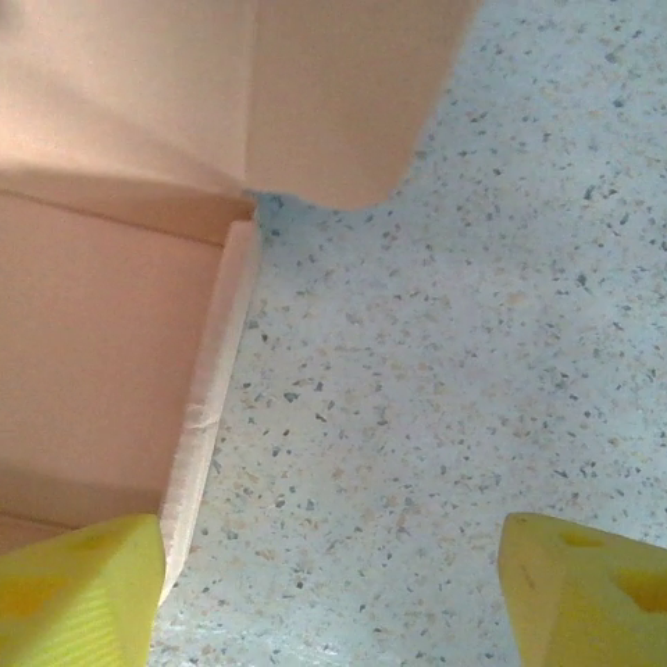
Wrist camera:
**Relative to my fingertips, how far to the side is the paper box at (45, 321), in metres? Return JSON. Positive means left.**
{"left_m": 0.091}

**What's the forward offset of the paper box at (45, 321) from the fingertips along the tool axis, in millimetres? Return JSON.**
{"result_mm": 90}

